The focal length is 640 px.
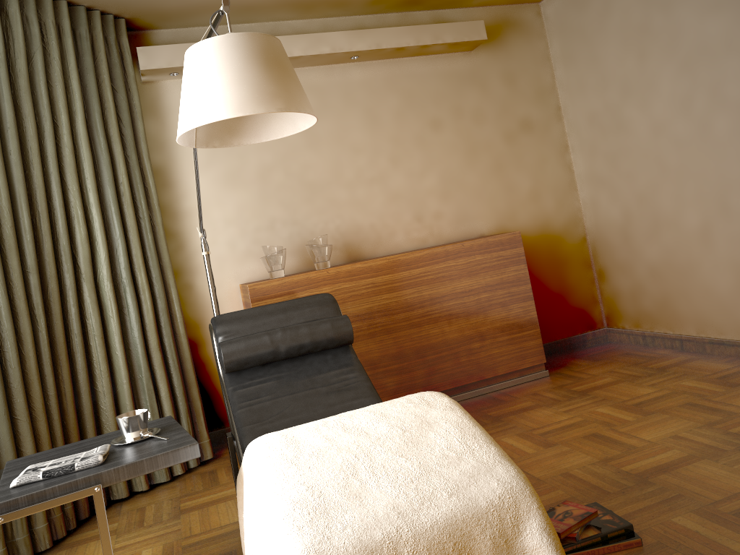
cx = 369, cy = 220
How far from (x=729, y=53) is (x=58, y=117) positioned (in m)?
3.35

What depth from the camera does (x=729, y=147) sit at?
333 cm

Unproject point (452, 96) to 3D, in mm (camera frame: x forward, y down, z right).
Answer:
(4341, -840, 563)

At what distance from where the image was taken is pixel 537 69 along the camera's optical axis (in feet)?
15.0

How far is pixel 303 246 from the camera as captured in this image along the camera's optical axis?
12.9ft

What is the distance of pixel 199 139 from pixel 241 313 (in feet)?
3.22

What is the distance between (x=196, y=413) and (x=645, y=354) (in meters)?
2.69

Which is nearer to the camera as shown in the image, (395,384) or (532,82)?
(395,384)

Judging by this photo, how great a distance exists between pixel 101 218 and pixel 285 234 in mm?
1113

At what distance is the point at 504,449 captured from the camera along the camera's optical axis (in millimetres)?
2777

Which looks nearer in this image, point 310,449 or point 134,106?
point 310,449

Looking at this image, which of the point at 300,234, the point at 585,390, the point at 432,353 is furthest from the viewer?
the point at 300,234

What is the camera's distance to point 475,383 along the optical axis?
3.74 m

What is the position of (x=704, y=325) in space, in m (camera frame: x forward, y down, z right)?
(3.68, 0.61, 1.93)

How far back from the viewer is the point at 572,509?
6.36ft

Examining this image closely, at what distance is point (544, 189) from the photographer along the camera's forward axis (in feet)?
14.7

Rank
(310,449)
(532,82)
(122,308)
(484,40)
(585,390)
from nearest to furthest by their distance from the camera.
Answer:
(310,449) < (122,308) < (585,390) < (484,40) < (532,82)

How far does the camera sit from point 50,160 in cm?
299

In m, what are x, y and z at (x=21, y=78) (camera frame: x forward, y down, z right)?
(2.91, -0.65, -1.59)

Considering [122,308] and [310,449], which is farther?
[122,308]

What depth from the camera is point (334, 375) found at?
264 cm

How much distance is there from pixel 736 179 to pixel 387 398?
218 cm

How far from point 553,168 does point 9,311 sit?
3445 millimetres
